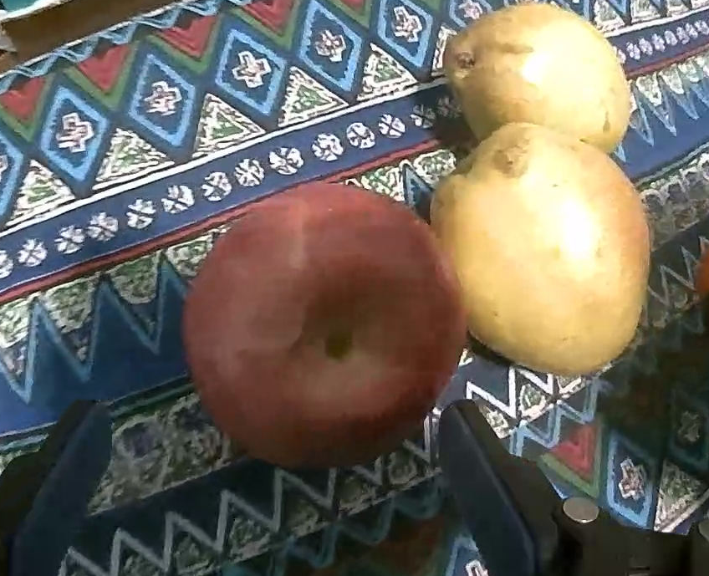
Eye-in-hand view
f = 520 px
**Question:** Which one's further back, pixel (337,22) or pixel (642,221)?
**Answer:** pixel (337,22)

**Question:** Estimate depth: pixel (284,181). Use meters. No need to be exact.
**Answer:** 0.18

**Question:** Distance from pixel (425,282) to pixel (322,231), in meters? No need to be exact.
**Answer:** 0.03

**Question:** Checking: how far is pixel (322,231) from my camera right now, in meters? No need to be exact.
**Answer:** 0.11

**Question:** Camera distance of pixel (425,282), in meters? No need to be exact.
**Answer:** 0.12

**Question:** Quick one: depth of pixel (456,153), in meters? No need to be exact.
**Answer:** 0.20

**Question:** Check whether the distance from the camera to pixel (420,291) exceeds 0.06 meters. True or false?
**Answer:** true

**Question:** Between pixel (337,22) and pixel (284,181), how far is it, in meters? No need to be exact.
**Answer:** 0.07

